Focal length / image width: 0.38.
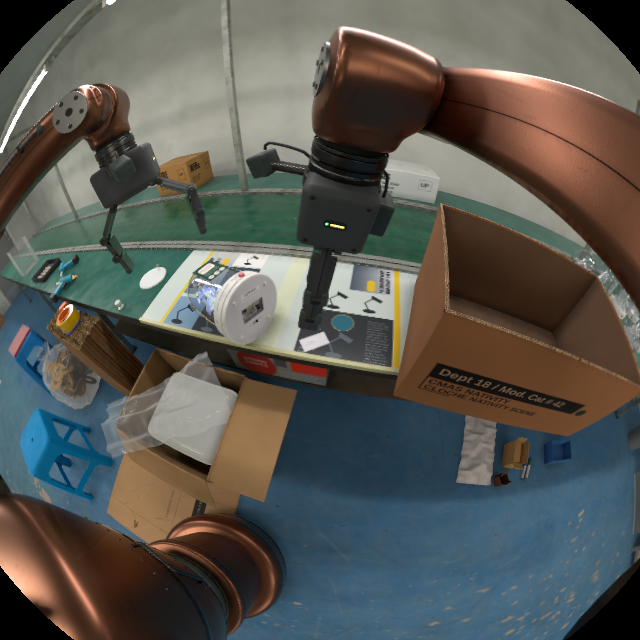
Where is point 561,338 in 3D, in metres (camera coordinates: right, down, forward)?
(0.703, 0.054, 0.458)

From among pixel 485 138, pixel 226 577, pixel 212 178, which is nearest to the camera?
pixel 485 138

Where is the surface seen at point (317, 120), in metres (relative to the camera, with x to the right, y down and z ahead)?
(-0.002, -0.138, 0.129)

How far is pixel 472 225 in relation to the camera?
0.44 meters

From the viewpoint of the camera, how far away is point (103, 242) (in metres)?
0.26

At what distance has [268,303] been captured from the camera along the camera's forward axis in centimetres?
50.8

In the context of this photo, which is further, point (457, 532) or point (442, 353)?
point (457, 532)

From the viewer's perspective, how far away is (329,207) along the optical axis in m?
0.17

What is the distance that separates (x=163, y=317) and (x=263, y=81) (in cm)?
146.9

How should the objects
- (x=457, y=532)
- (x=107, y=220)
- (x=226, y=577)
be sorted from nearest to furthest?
(x=107, y=220)
(x=226, y=577)
(x=457, y=532)

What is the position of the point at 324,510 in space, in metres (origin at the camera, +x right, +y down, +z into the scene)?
(0.020, 0.838, 0.842)

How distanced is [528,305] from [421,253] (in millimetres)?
379

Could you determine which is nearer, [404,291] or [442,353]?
[442,353]

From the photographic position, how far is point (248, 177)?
1.25 meters

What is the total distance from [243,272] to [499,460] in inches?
57.89

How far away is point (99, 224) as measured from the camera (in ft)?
3.60

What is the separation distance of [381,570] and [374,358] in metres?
1.04

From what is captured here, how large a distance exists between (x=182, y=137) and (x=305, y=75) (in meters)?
1.01

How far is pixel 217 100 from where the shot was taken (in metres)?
1.03

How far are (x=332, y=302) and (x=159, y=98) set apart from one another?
2.02 meters

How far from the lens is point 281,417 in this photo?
1.976 feet

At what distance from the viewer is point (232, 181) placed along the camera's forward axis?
122.2cm

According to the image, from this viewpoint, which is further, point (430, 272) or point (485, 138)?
point (430, 272)
